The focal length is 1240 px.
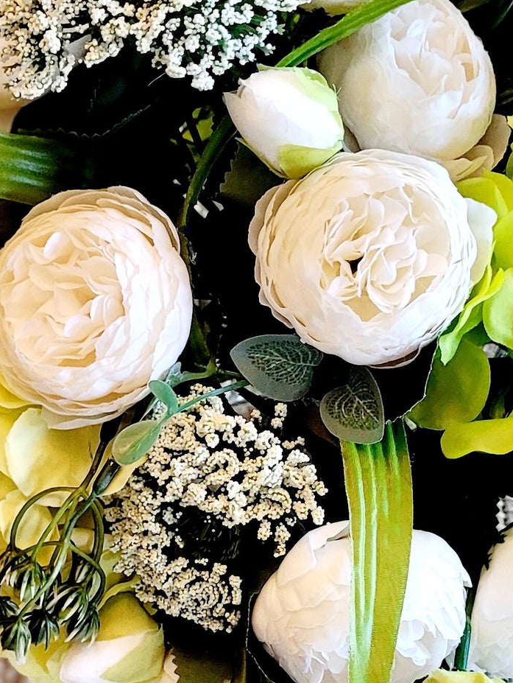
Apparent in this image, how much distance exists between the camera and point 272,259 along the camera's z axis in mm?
397

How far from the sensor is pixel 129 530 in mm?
447

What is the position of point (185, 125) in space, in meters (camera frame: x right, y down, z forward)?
(-0.03, -0.08, 0.46)

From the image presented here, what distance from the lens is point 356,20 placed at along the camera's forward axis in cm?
41

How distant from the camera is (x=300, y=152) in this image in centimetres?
40

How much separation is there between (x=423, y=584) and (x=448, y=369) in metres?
0.07

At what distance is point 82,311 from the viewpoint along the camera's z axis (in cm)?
40

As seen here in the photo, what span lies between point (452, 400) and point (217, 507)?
0.09 metres

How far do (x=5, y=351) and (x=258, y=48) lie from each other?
13 cm

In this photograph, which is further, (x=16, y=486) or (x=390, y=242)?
(x=16, y=486)

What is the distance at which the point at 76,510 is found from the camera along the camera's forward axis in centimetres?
42

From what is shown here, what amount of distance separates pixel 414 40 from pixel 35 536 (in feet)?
0.71

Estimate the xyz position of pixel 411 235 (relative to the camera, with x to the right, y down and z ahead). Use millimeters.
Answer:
(48, -32, 379)

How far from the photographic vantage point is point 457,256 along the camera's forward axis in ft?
1.24

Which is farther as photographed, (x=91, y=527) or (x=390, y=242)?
(x=91, y=527)

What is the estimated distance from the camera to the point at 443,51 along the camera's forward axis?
414 millimetres

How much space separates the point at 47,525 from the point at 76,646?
54 mm

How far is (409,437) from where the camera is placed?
0.47 meters

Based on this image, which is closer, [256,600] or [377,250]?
[377,250]

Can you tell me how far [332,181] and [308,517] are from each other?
4.8 inches

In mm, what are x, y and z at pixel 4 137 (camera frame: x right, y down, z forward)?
(-88, -72, 435)
